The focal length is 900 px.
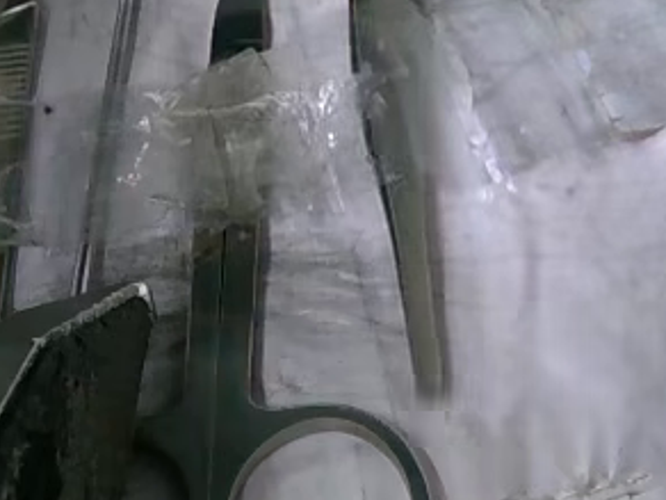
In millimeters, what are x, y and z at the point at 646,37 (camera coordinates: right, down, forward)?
(47, -32, 132)

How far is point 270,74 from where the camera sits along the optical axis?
0.131 metres

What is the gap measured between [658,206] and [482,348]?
0.100ft

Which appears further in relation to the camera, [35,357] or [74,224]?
[74,224]

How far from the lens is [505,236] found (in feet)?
0.372

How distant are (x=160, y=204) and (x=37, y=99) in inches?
1.11

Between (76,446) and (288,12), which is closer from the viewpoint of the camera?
(76,446)

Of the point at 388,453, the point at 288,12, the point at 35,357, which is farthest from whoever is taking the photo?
the point at 288,12

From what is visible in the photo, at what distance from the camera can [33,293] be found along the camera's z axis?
0.108m

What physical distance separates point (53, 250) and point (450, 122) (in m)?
0.056

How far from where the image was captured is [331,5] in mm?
145

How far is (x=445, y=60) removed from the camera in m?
0.134

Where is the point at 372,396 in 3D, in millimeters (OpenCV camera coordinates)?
(5, 17, 103)

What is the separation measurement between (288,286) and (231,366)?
0.54 inches

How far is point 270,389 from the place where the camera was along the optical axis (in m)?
0.103

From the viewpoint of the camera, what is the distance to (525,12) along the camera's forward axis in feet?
0.461

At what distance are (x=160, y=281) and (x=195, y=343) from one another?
1.0cm

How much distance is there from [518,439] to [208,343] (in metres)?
0.037

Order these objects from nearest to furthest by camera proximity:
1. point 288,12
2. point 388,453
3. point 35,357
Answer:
point 35,357
point 388,453
point 288,12

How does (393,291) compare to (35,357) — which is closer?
(35,357)

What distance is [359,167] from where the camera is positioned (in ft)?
0.396

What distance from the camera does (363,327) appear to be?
10.8 centimetres

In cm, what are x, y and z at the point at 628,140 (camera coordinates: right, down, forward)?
(4.0, -1.5, 11.9)
